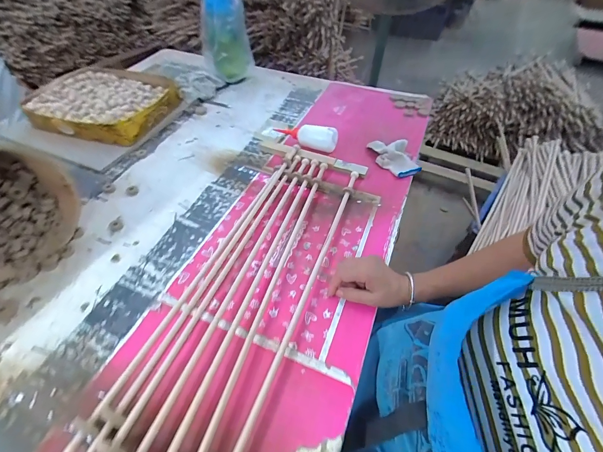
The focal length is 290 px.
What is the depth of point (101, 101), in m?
0.835
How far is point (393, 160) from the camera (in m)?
0.711
